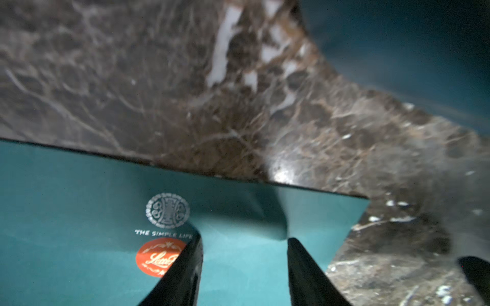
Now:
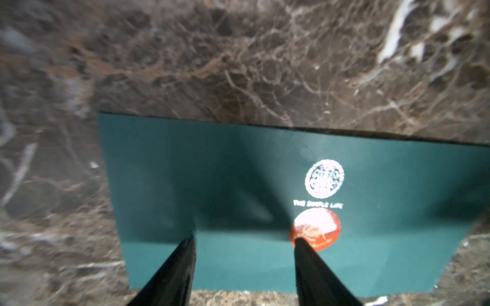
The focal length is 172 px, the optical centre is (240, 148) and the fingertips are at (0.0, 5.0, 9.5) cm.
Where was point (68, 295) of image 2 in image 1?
out of view
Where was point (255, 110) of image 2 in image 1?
[64, 122]
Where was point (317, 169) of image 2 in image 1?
[158, 201]
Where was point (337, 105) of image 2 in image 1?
[168, 127]
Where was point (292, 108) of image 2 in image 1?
[112, 124]
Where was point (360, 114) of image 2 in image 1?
[198, 139]
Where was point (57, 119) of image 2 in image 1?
out of view
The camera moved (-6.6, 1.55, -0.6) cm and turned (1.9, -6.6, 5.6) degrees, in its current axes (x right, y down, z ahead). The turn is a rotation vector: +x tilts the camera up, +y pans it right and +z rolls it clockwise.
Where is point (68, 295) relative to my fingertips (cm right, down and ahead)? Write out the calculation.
In image 1: out of view, so can't triangulate
Estimated depth ≈ 11.3 cm
Right of the camera ≈ -11.3 cm
Down from the camera ≈ 9.1 cm
From the fingertips = (right, down, depth) − fingertips = (-11.3, 9.1, 11.3) − (0.0, 5.0, 9.5) = (-11.3, 4.1, 1.8) cm
Would the fingertips close on that exact spot? no
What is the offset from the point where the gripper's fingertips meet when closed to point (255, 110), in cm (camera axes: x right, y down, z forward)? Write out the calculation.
In image 1: (64, 122)
Lens distortion: small
Corrected for the turn = (64, 122) rotated by (-1.9, 6.6, -5.6) degrees = (100, 145)
Shift in x = 100 − 255 = -155 px
Pixels from centre = 100 − 240 = -140 px
Depth = (focal length × move right − pixels from centre × move ahead) / shift = (172 × (-6.6) − (-140) × (-0.6)) / (-155) = (-1135.2 − 84) / (-155) = -1219.2 / (-155) = 7.9 cm
Right of the camera = (x − centre x) × depth / focal length = (255 − 240) × 7.9 / 172 = 0.7 cm
Down from the camera = (y − centre y) × depth / focal length = (110 − 148) × 7.9 / 172 = -1.7 cm
From the fingertips = (right, down, depth) − fingertips = (0.7, -1.7, 7.9) − (0.0, 5.0, 9.5) = (0.7, -6.7, -1.6) cm
Would the fingertips close on that exact spot? no
